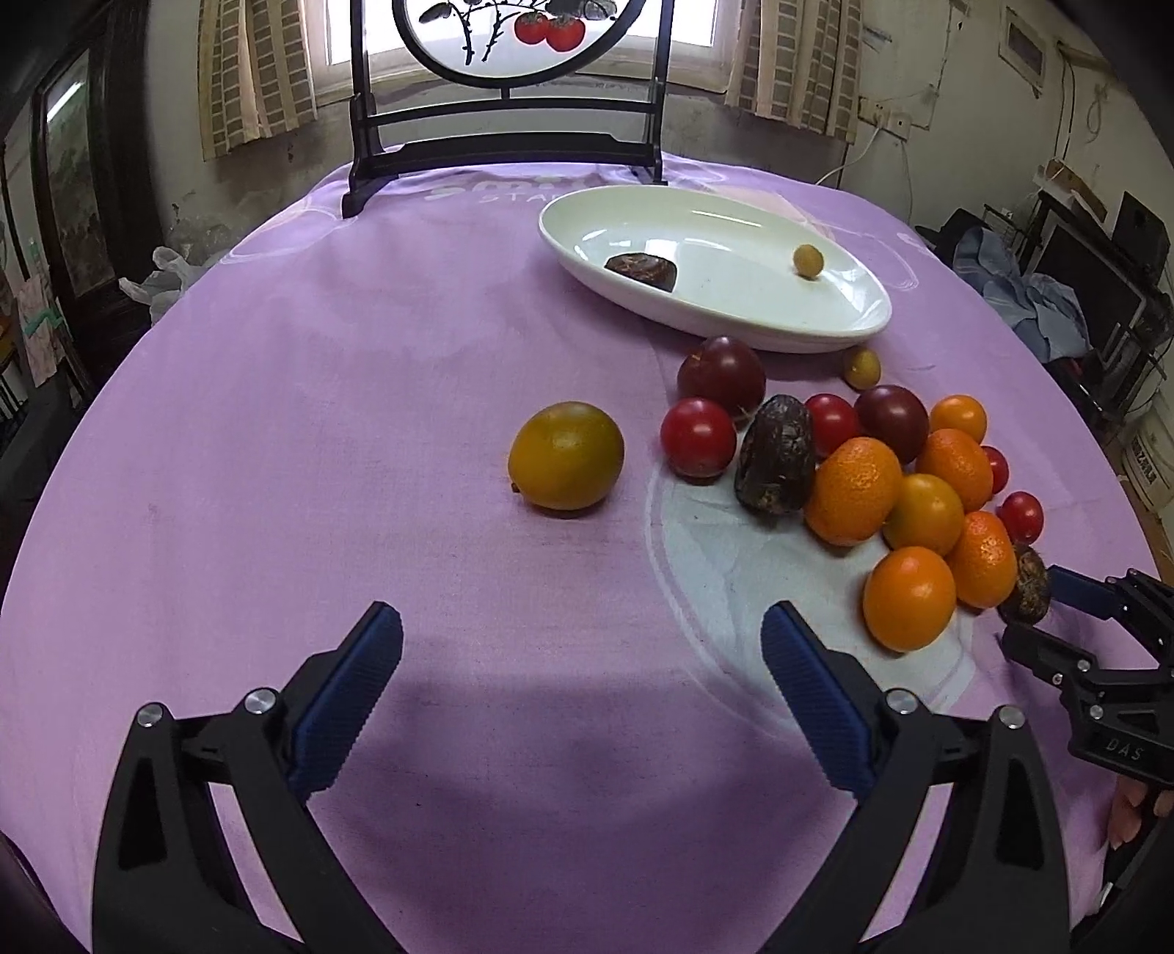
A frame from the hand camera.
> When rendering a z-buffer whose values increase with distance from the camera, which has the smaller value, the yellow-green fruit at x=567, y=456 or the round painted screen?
the yellow-green fruit
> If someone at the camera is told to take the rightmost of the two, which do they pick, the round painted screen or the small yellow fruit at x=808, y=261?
the small yellow fruit
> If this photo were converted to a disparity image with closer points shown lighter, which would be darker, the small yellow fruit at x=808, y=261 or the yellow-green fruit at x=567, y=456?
the small yellow fruit
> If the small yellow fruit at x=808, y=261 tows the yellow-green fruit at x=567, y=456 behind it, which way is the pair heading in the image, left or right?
right
